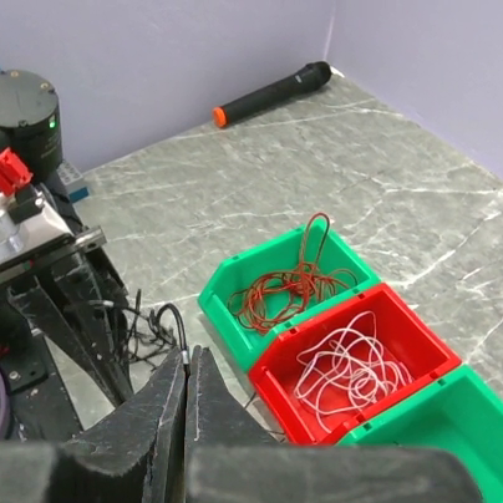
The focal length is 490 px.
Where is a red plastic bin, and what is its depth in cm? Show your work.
Location: (407, 339)
Edge pixels: (270, 408), (417, 317)
Apparent span = sqrt((417 - 270)^2 + (408 - 317)^2) = 173 px
Real span ≈ 18.2 cm
Distance = focal length * real span / apparent span = 490 * 18.2 / 173 = 51.5 cm
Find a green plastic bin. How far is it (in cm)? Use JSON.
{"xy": [457, 416], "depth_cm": 50.4}
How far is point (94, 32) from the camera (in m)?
0.728
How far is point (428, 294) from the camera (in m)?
0.627
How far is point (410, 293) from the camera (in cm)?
63.0
